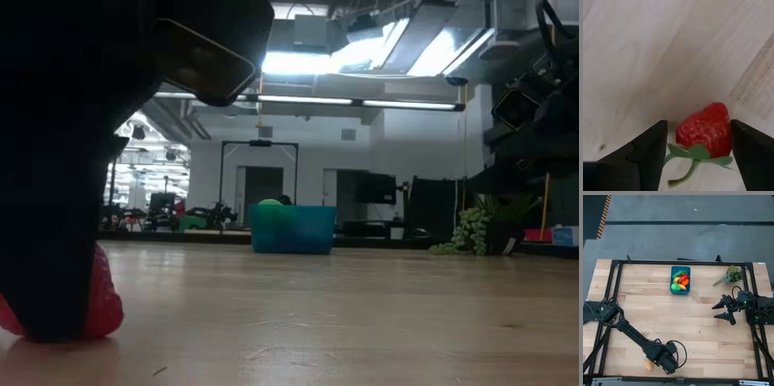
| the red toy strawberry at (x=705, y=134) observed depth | 3.5 inches |
